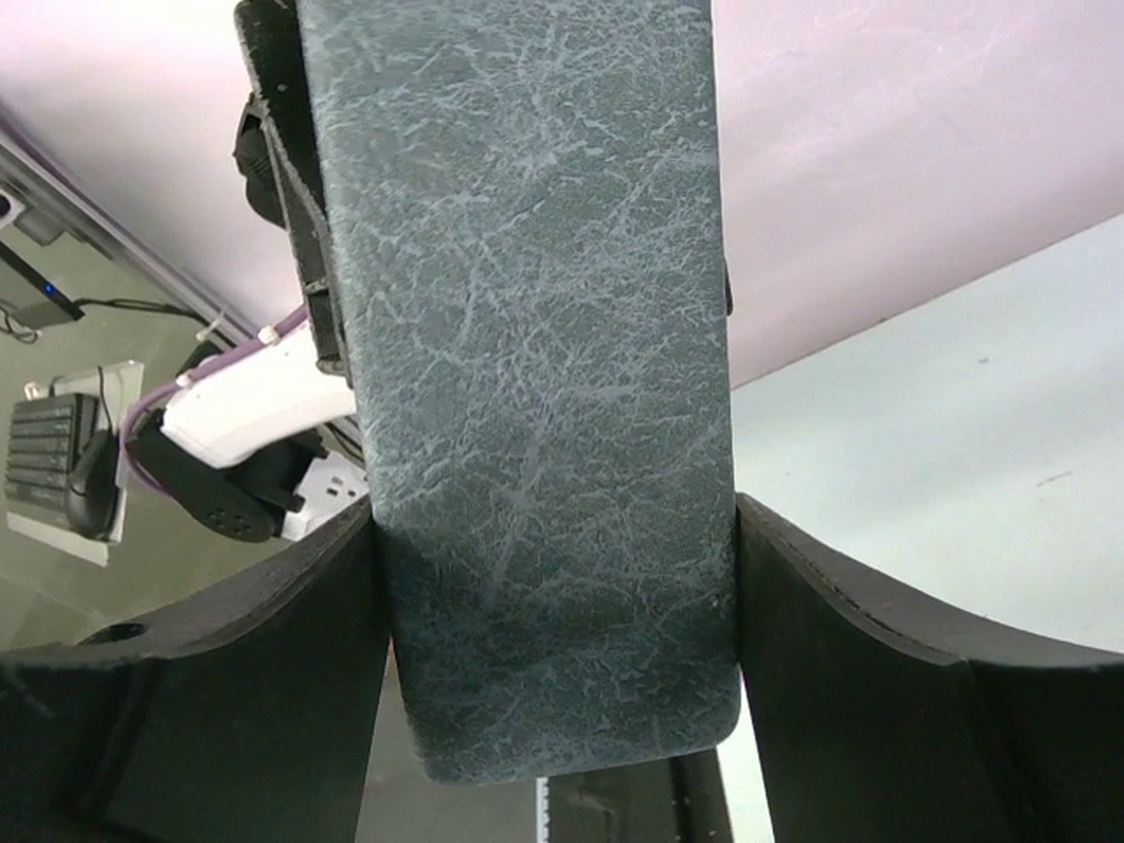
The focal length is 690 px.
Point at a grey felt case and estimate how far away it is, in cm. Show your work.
Location: (520, 150)
Endpoints: (358, 393), (726, 372)
Apparent span = sqrt((726 - 358)^2 + (393 - 372)^2) = 369 px
Physical span: about 6.4 cm
Distance = focal length * physical span / apparent span = 690 * 6.4 / 369 = 12.0 cm
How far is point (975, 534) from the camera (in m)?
0.542
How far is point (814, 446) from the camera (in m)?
0.684
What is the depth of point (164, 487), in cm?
46.1
